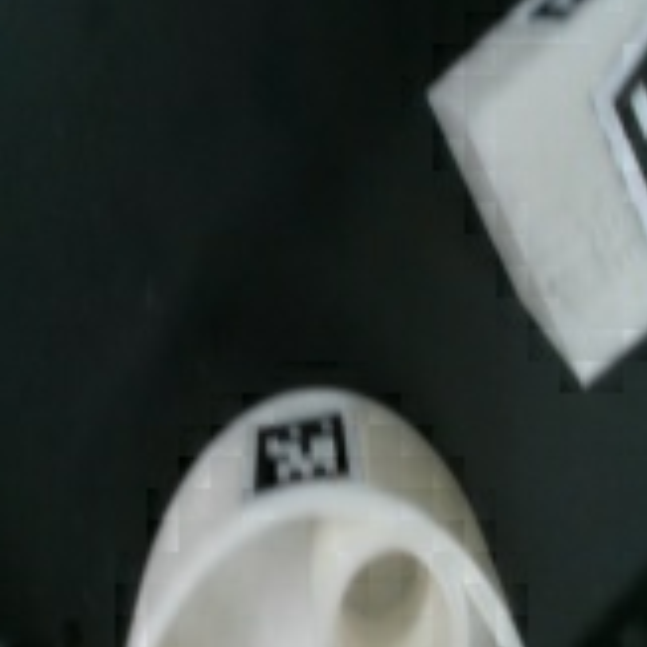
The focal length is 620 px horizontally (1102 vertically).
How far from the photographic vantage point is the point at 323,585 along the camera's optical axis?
0.432ft

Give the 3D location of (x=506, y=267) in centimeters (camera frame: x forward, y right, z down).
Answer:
(15.1, 4.3, -0.7)

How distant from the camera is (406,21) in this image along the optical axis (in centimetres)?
14.2

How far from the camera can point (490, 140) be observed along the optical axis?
11.2 cm

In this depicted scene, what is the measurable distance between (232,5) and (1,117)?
0.178 ft

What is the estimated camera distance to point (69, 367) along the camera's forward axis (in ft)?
0.50

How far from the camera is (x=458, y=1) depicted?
142mm

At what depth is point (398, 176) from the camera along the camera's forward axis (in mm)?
148

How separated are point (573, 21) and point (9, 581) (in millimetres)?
149

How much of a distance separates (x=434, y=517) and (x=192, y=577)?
51 mm

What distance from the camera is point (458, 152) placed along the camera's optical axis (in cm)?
13.9

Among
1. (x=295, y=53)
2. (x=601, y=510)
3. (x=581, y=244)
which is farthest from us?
(x=601, y=510)

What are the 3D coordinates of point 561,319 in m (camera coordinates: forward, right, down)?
(0.116, 0.044, 0.000)

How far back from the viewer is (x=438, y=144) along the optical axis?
147mm

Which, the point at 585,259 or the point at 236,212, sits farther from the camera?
the point at 236,212

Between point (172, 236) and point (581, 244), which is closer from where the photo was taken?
point (581, 244)

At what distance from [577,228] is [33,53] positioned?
0.12 metres

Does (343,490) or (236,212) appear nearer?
(343,490)

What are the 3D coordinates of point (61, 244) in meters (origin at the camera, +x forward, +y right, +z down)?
(0.147, -0.062, -0.010)

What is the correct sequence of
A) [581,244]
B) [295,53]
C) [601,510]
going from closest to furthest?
1. [581,244]
2. [295,53]
3. [601,510]

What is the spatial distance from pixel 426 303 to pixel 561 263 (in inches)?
1.66

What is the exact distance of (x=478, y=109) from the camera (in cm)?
11.3
